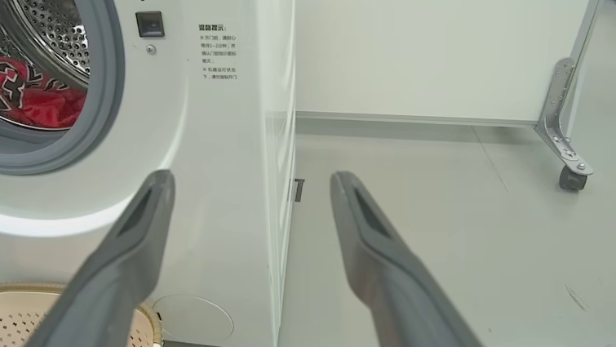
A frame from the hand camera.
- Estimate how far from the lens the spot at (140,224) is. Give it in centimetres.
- About 8.1 cm.
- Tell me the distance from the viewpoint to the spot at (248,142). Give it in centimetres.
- About 34.1 cm.
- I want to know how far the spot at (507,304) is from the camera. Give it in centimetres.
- The camera is 66.8 cm from the spot at (507,304).
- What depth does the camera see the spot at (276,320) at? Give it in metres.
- 0.522 m or so.
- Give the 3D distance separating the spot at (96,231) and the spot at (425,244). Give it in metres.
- Roughly 0.555 m in a straight line.
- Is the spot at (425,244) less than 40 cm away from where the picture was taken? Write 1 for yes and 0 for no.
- 0
